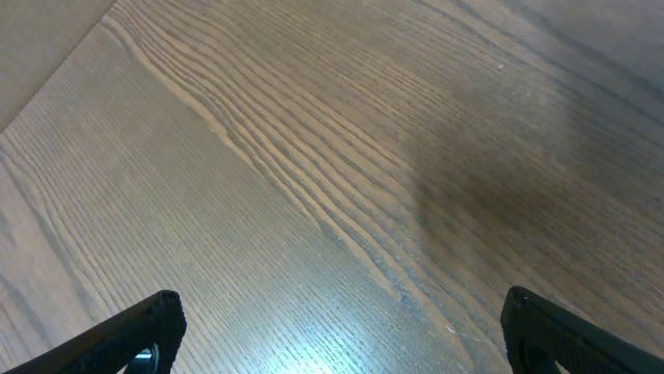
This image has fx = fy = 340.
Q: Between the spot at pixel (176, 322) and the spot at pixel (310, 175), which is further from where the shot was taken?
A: spot at pixel (310, 175)
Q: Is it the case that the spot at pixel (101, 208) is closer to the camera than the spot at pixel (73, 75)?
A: yes
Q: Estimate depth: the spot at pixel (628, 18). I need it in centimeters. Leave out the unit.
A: 23.8
